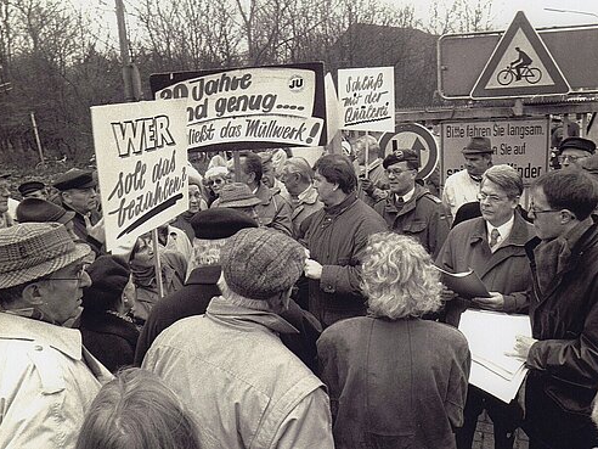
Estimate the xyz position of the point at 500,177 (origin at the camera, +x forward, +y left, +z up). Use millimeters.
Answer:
(3457, -1157, 273)

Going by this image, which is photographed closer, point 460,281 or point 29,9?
point 460,281

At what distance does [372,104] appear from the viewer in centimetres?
654

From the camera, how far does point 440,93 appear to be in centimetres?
512

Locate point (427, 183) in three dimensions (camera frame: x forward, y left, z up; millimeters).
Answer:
(8303, -1766, 569)

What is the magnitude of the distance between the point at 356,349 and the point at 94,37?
14.0 m

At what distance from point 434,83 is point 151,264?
19.2m

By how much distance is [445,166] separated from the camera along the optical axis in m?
5.72

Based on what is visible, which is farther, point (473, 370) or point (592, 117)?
point (592, 117)

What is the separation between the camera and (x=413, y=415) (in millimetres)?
2277

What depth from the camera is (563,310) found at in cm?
261

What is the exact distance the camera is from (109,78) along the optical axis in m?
14.8

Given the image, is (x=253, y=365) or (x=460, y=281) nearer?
(x=253, y=365)

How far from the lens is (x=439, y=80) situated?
5028mm

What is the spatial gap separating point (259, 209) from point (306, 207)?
0.46m

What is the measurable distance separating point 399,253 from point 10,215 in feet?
13.8

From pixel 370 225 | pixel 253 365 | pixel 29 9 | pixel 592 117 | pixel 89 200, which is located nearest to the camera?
pixel 253 365

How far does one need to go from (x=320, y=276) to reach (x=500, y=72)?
2.23 m

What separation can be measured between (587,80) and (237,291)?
393 cm

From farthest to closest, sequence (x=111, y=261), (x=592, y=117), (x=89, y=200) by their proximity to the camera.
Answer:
1. (x=592, y=117)
2. (x=89, y=200)
3. (x=111, y=261)

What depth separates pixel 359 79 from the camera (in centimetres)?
641

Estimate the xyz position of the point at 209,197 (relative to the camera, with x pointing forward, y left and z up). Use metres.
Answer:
(7.91, 1.16, 0.35)

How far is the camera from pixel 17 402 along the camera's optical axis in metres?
1.65
